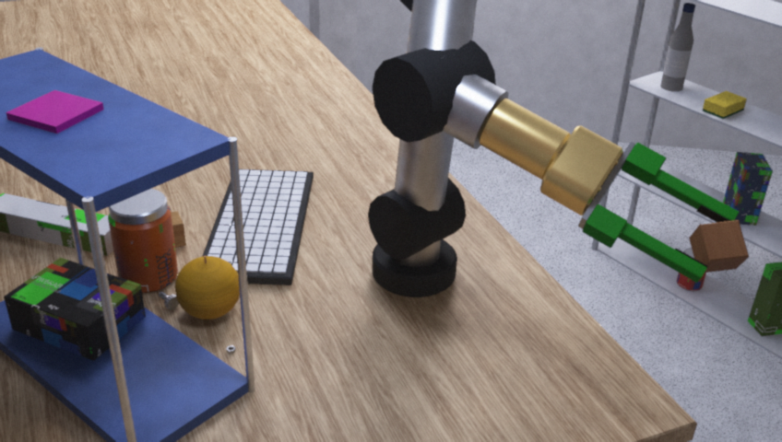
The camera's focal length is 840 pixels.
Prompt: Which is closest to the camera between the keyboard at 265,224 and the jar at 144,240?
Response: the jar

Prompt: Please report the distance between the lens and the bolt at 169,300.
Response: 1.078 m

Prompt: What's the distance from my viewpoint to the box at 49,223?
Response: 1.191 m

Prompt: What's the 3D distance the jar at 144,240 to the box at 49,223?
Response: 0.209 m

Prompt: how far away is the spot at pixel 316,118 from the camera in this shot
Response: 1.595 m

